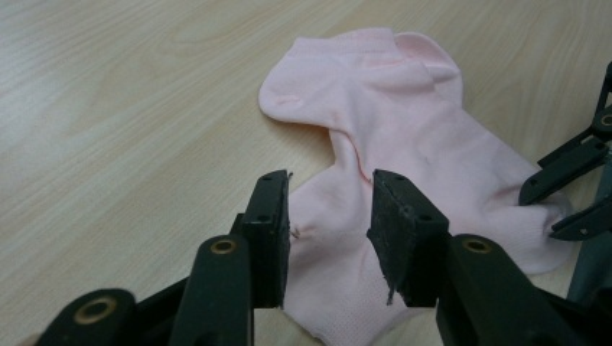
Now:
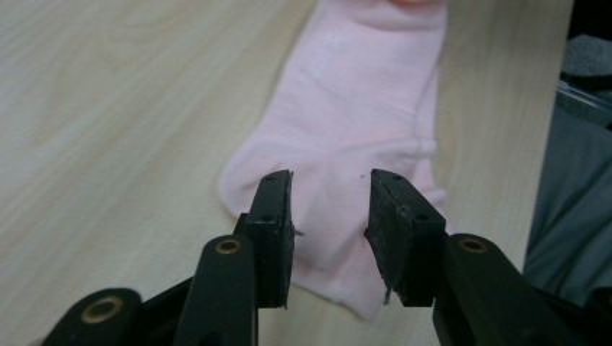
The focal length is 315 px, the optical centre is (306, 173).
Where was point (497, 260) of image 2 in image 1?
on the gripper
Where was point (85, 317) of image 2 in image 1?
on the gripper
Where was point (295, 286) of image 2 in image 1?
hidden
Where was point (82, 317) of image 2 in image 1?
on the gripper
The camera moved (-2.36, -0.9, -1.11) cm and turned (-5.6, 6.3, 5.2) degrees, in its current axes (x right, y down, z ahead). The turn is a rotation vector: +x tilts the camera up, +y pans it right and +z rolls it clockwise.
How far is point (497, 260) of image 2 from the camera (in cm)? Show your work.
Match in image 1: it moves with the camera, so can't triangulate
Depth by eye ≈ 6.5 cm
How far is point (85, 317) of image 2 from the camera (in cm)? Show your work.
Match in image 1: it moves with the camera, so can't triangulate
Depth by eye ≈ 5.4 cm
